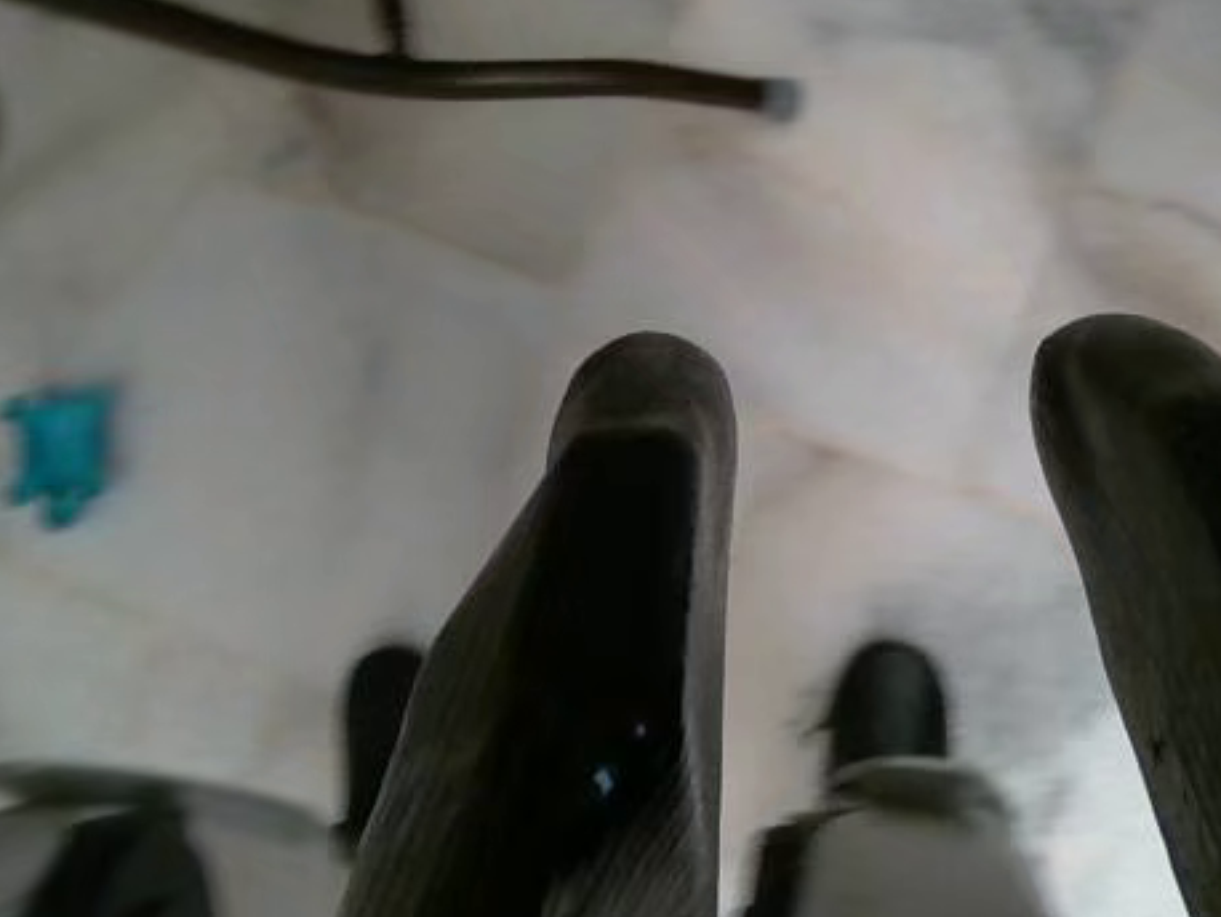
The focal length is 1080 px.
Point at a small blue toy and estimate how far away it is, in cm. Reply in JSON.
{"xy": [62, 446], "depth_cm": 66.9}
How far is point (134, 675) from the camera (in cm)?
64.4
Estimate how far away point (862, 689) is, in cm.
58.9
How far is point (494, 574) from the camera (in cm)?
7.2
